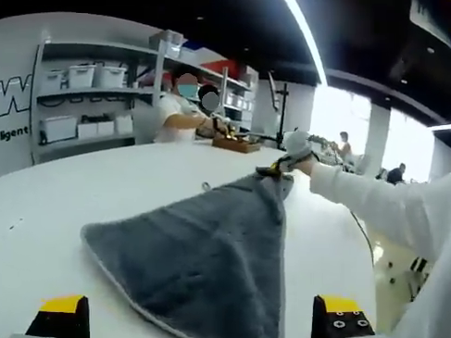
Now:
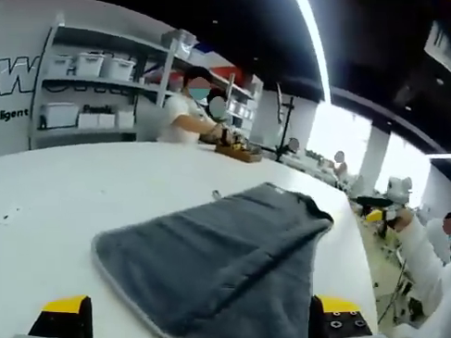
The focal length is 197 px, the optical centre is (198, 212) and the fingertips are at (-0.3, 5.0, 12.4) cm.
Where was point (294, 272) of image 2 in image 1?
[265, 251]
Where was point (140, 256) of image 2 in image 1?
[124, 247]
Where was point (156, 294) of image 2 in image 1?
[141, 281]
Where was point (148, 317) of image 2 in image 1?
[135, 301]
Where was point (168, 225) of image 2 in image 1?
[151, 219]
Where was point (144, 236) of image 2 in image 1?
[127, 231]
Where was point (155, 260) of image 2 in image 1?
[137, 250]
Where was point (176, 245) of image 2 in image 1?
[157, 236]
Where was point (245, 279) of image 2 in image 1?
[221, 261]
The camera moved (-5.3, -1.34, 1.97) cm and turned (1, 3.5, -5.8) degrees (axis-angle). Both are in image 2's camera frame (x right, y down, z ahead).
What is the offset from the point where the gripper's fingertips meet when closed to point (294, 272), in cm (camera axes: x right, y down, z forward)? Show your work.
In image 1: (265, 251)
Lens distortion: too large to triangulate
Estimated depth ~ 28.5 cm
Right of the camera ~ 15.7 cm
Down from the camera ~ 9.8 cm
From the fingertips = (right, down, depth) - fingertips = (15.7, 9.8, 28.5) - (-0.3, 5.0, 12.4) = (16.0, 4.8, 16.1) cm
Would the fingertips close on that exact spot? no
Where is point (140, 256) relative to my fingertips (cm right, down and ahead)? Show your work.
In image 1: (124, 247)
Lens distortion: small
With the camera's turn undone = (124, 247) rotated by (-1, -3.5, 5.8) degrees = (106, 243)
Disparity in x = 106 - 140 = -34 px
Pixels from centre = 106 - 198 = -92 px
Depth = (focal length * move right - pixels from centre * move ahead) / disparity = (197 * (-5.3) - (-92) * 1.97) / (-34) = (-1044.1 - (-181.24)) / (-34) = -862.86 / (-34) = 25.4 cm
Right of the camera ~ -7.9 cm
Down from the camera ~ 5.8 cm
From the fingertips = (right, down, depth) - fingertips = (-7.9, 5.8, 25.4) - (-0.3, 5.0, 12.4) = (-7.6, 0.8, 13.0) cm
Would the fingertips close on that exact spot? no
